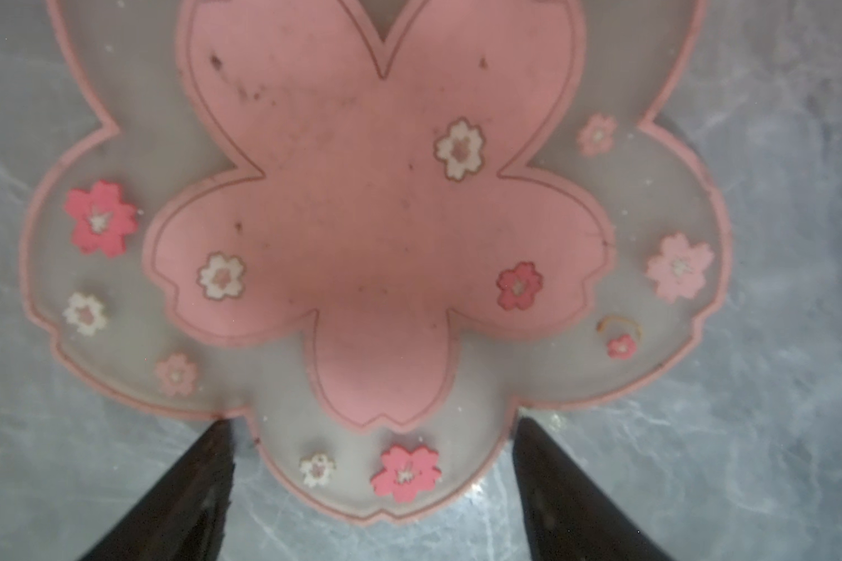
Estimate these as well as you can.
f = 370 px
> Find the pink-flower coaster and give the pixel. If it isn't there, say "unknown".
(375, 177)
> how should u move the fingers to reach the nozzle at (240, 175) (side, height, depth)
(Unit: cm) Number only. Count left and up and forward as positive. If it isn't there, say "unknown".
unknown
